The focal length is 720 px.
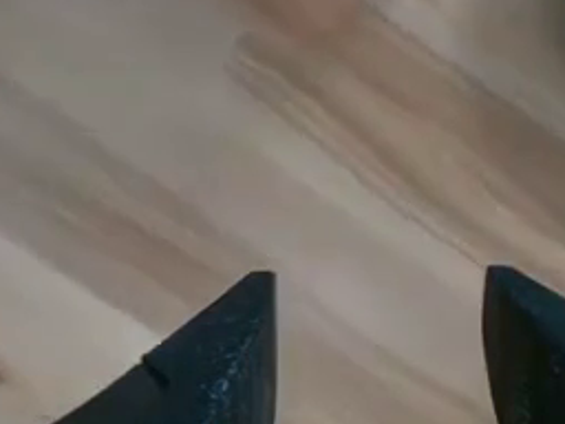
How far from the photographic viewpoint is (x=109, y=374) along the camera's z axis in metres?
0.308

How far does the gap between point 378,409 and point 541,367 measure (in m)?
0.237

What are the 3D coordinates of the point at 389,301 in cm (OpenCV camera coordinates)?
(4.6, 3.8, 30.5)

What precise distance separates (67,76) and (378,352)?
17.3 cm

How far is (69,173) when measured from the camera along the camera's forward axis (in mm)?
299

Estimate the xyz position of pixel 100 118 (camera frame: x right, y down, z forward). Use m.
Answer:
(-0.074, -0.039, 0.297)

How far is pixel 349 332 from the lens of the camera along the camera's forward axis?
1.005ft

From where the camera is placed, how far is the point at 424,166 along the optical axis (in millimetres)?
299

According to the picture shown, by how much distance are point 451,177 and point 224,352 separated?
0.238m

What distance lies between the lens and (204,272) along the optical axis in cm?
30.3

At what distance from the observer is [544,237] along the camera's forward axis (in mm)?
303

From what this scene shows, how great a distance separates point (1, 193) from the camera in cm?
30.0

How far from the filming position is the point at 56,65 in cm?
29.4

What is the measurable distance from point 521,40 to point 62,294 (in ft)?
0.720

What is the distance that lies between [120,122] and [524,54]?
0.171 meters

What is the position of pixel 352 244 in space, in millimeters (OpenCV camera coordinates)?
(30, 13, 303)

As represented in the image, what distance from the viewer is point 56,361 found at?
0.307 meters

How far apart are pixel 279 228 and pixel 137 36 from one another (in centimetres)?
9.8
